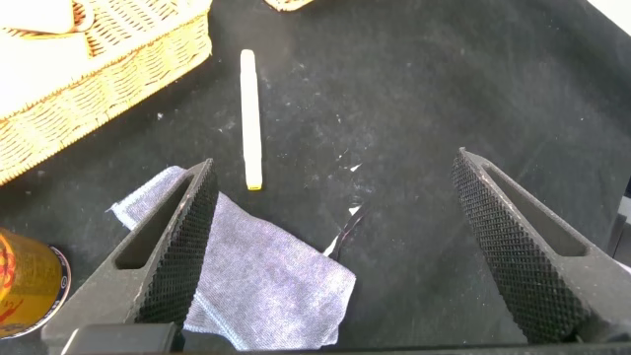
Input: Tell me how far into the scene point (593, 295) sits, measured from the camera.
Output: 2.7 in
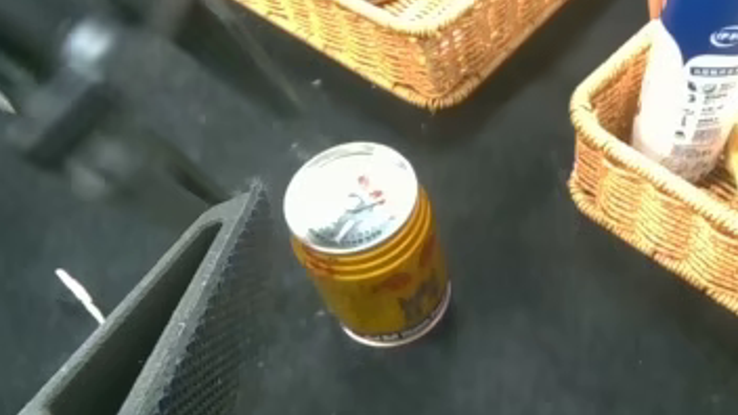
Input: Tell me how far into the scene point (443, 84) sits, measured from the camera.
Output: 17.1 in
